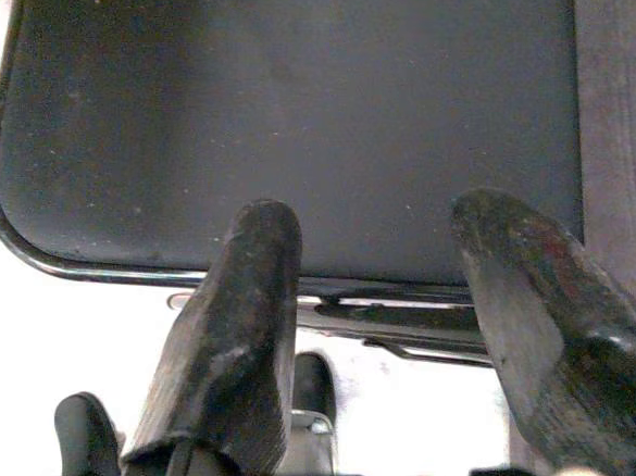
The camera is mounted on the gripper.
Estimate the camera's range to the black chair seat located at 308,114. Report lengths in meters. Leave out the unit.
0.289
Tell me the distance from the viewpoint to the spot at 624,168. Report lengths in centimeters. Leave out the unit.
30.7
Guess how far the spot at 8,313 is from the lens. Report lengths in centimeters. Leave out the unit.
66.4
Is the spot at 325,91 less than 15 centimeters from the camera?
No
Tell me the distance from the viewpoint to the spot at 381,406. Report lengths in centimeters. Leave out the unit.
64.8
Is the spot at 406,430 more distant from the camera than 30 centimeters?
Yes
